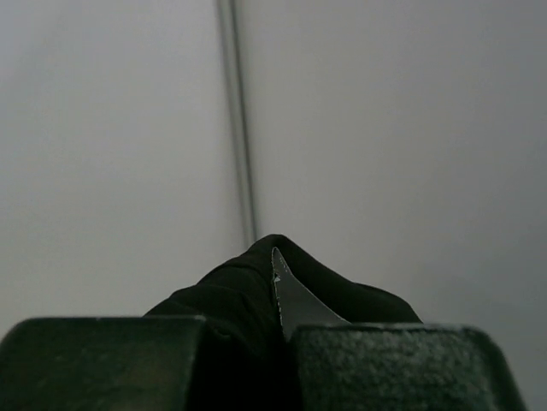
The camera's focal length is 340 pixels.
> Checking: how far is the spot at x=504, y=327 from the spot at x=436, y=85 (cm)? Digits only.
26.1
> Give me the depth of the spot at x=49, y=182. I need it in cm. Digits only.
50.5
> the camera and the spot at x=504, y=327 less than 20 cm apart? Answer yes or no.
no
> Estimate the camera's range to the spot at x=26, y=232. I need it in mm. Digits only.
516
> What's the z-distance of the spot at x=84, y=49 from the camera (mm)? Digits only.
460
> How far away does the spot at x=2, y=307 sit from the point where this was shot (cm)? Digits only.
53.3
